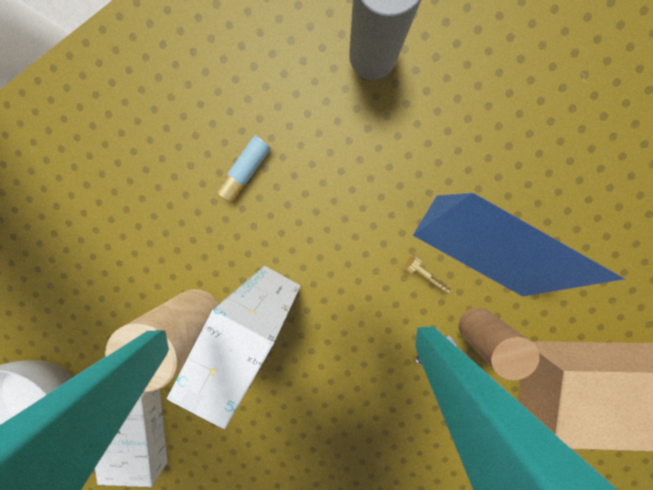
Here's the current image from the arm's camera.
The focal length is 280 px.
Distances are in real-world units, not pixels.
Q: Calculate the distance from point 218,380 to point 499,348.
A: About 16.6cm.
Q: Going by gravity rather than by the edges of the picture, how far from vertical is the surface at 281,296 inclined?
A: About 0°.
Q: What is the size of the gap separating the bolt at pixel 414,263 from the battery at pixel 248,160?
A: About 13.3cm.
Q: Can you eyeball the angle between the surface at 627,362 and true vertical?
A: About 0°.
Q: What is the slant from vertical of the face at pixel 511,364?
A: About 90°.
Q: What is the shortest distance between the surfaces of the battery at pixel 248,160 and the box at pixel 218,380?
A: About 5.5cm.
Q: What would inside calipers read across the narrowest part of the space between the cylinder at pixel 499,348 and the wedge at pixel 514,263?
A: About 2.2cm.
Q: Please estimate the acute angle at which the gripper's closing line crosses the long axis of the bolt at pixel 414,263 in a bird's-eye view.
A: About 36°.
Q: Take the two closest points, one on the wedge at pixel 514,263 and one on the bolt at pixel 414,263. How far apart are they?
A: About 1.3cm.
